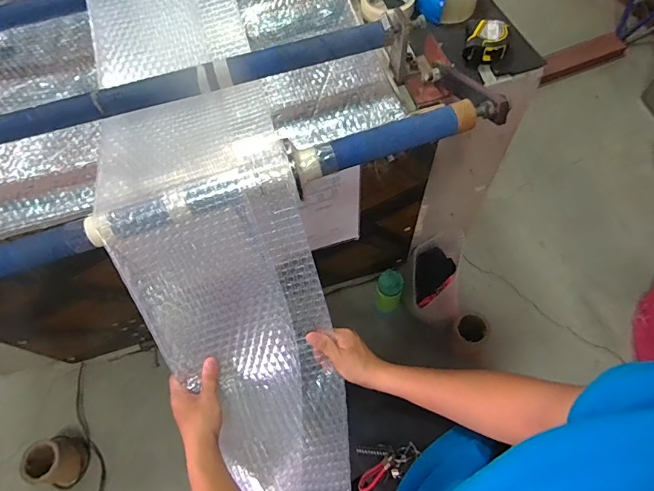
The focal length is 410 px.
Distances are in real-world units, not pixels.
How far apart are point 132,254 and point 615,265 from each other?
140.1cm

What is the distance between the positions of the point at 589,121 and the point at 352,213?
1175 millimetres

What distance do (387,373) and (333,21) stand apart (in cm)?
58.5

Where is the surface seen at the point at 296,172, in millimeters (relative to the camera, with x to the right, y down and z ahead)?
(-35, -83, 461)

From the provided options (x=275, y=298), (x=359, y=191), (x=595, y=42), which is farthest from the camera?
(x=595, y=42)

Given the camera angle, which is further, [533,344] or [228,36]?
[533,344]

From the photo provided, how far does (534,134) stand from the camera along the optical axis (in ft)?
4.619

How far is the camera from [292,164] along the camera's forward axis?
0.458m

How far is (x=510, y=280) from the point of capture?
128.3cm

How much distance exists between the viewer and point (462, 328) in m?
1.073

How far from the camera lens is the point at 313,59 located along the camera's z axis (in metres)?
0.564

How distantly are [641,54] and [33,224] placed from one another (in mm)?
2172

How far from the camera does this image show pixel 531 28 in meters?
1.932

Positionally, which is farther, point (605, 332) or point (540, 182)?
point (540, 182)

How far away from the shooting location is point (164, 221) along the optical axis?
1.551 ft

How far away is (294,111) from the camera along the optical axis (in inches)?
24.81

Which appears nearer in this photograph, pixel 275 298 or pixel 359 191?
pixel 275 298

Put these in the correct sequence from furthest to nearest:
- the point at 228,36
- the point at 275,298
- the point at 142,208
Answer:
the point at 228,36, the point at 275,298, the point at 142,208

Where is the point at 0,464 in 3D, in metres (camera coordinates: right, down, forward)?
(-0.936, 0.628, 1.169)

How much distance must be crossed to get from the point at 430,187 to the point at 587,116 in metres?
0.987

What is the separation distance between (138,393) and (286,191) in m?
1.030

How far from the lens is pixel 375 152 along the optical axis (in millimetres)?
496

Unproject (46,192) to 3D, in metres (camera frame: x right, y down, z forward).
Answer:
(-0.414, -0.078, 0.602)
